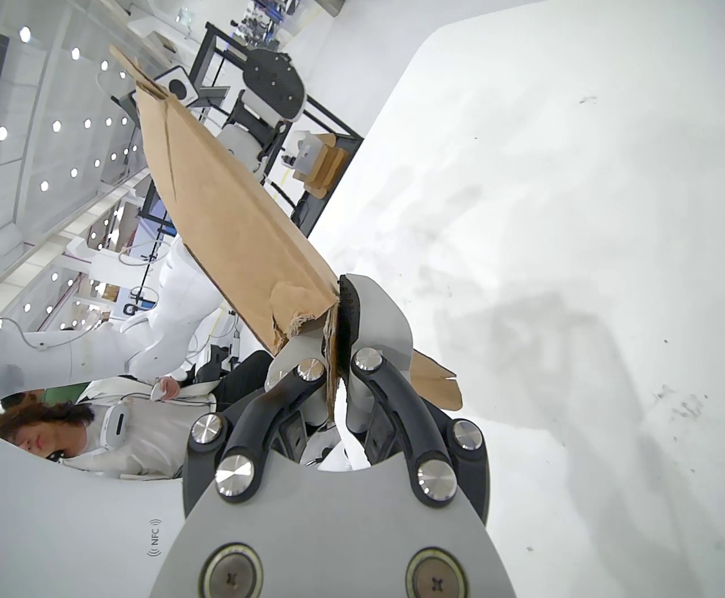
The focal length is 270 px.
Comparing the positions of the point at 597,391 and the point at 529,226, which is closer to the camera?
the point at 597,391

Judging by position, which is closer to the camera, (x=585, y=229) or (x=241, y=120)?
(x=585, y=229)

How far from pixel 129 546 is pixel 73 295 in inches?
214.53

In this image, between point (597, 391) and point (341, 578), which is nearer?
point (341, 578)

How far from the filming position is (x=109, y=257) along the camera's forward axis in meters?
3.94

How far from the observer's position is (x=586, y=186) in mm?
218

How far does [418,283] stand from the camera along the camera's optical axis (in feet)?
1.12

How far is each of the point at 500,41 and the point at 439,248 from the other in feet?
0.99

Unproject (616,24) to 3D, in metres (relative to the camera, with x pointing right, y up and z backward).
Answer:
(0.260, 0.259, -0.220)

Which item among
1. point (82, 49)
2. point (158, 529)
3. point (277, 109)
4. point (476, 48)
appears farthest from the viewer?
point (82, 49)

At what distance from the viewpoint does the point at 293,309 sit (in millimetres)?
106

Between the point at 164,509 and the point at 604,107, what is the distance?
24.28 inches

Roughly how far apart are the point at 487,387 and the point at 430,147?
33.4 centimetres

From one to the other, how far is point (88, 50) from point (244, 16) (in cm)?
225.4

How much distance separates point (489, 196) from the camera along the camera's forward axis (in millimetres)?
293

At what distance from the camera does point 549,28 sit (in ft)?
0.92

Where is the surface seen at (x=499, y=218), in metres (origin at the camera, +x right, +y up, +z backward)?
(0.154, 0.074, -0.277)

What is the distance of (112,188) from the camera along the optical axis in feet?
14.84

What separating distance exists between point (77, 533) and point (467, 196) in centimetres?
54.2

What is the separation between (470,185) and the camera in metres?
0.32

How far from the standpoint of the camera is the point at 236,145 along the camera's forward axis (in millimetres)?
242

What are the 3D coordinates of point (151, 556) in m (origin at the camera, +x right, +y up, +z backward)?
(-0.205, -0.276, -0.256)

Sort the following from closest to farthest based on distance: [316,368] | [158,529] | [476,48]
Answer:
[316,368] < [158,529] < [476,48]
